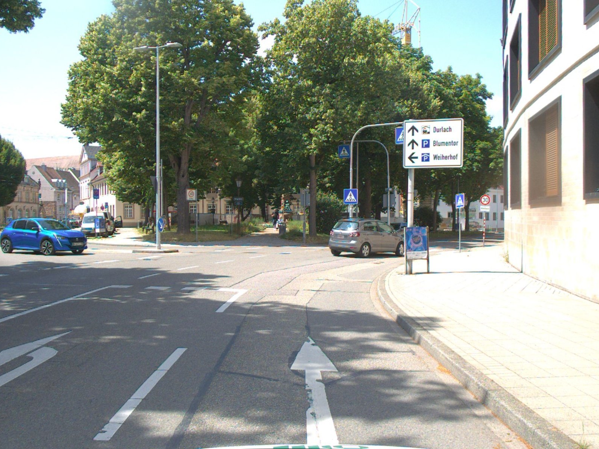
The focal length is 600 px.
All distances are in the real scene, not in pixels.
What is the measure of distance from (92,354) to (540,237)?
11130 millimetres

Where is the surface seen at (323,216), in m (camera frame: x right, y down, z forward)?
(1.84, -0.63, 47.06)

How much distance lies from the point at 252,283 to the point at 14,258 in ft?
40.6

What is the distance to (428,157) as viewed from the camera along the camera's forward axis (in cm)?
1673

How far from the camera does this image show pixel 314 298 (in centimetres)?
1225

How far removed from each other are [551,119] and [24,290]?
12329mm

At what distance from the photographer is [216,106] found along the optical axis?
39223 millimetres

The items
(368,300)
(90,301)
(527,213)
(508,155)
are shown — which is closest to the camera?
(90,301)

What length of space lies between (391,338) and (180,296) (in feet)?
17.8

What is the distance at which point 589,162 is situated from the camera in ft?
35.6

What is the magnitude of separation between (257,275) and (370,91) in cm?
2467

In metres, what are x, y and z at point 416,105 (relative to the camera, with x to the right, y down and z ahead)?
(9.30, -8.96, 47.99)

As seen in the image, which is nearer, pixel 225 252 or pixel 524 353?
pixel 524 353

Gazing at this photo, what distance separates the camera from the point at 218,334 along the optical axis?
8149mm

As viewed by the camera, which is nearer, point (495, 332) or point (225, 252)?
point (495, 332)

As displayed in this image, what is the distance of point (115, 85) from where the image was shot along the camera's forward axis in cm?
3503

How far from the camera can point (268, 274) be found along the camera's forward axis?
17.4 meters

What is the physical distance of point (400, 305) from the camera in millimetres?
10544

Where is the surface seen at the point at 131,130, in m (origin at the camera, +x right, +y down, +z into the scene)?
(-9.47, -5.06, 33.84)

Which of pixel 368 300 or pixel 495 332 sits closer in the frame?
pixel 495 332

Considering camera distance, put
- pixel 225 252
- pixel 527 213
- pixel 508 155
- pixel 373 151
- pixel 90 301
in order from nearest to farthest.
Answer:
pixel 90 301
pixel 527 213
pixel 508 155
pixel 225 252
pixel 373 151

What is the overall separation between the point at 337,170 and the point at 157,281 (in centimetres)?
3384

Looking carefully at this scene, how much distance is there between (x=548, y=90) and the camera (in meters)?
13.6
